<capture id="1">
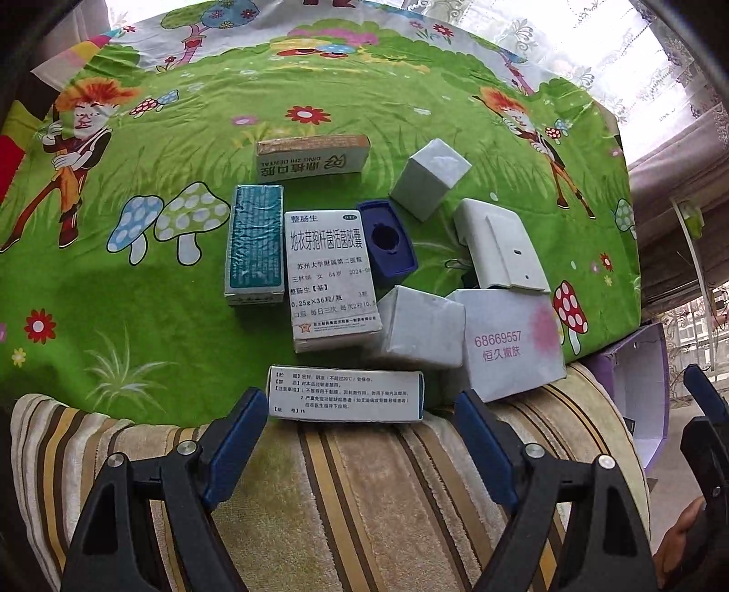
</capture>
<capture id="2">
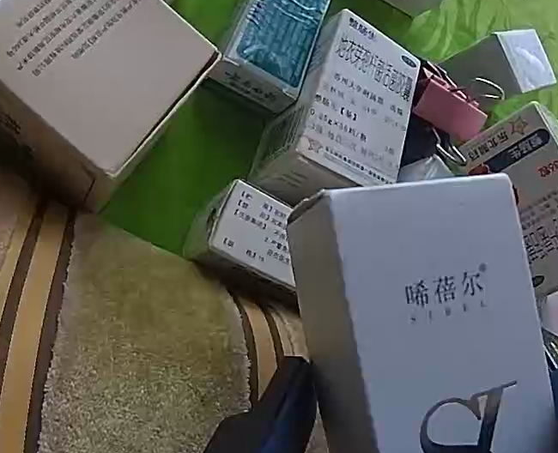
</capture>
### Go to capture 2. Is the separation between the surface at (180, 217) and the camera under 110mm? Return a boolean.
false

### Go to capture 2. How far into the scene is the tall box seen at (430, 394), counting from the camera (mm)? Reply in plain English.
That's 90mm.

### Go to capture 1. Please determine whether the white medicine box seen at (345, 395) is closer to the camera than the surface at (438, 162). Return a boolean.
true

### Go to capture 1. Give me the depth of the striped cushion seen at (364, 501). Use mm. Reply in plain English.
Roughly 99mm.

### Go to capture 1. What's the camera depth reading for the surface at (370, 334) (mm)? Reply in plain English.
130mm or so.

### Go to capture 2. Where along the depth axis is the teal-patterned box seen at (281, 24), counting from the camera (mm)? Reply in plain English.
Around 185mm.

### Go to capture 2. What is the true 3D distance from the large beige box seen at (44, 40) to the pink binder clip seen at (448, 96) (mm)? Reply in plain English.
It's about 147mm.

